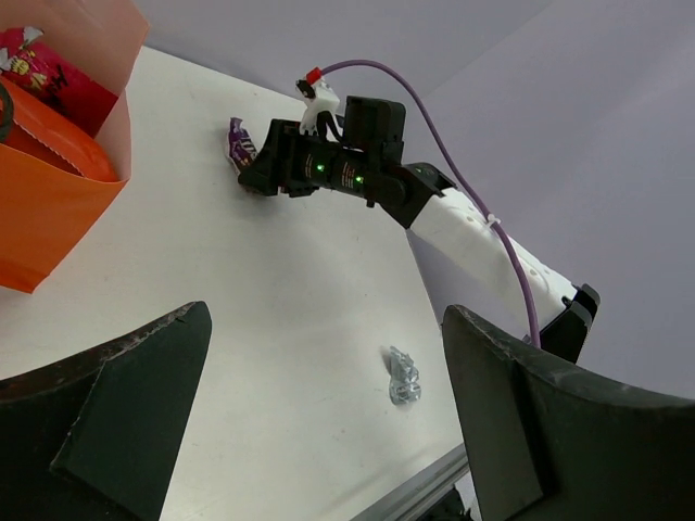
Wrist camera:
### Answer this for the image: the spot at (197,485) closer to the camera than the spot at (114,38)? True or false?
false

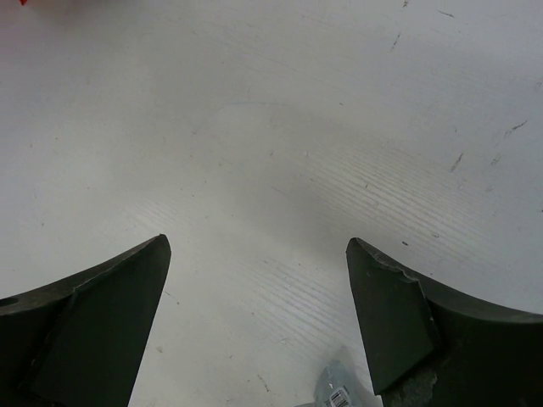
### Answer this for the image: the spot at (59,262) closer to the camera than the spot at (389,319)? True or false?
false

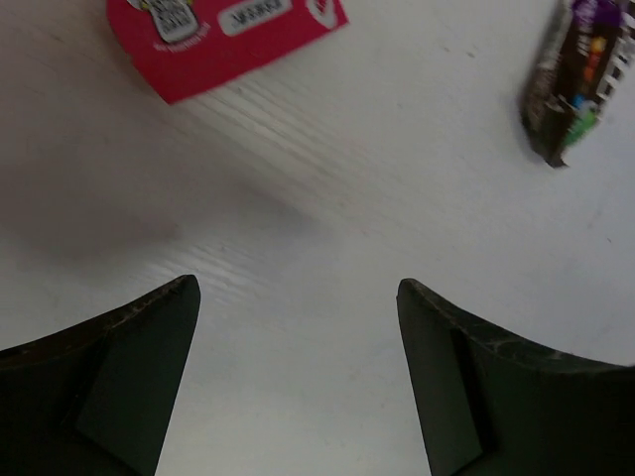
### Answer this for the image: the spot at (388,285) closer to the camera than the spot at (446,376)? True or false?
false

